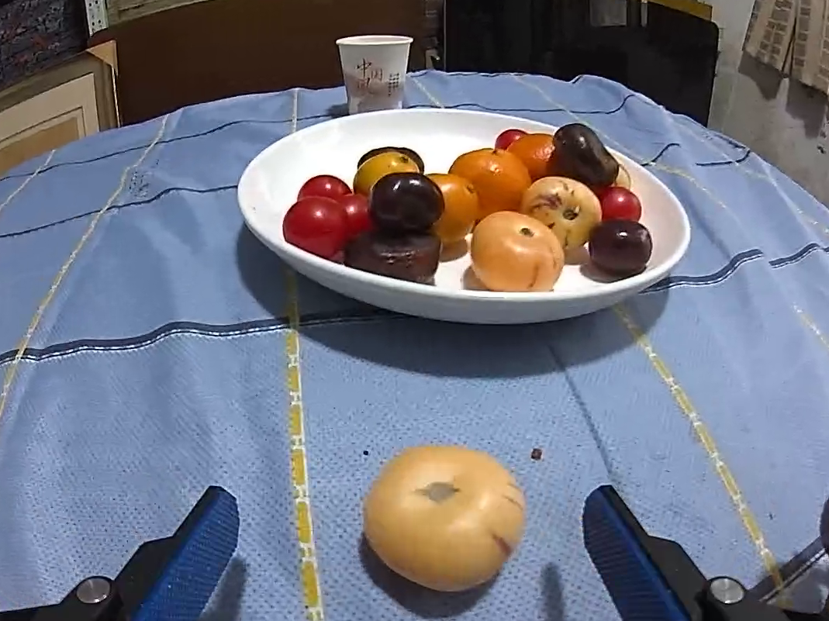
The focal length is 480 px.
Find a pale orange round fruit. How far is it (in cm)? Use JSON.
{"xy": [444, 515], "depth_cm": 11.0}
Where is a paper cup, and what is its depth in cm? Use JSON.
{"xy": [374, 74], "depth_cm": 38.3}
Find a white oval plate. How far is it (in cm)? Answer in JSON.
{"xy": [278, 197], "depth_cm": 24.9}
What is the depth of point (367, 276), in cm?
17.1
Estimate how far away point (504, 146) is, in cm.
30.5
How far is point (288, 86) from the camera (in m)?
1.049
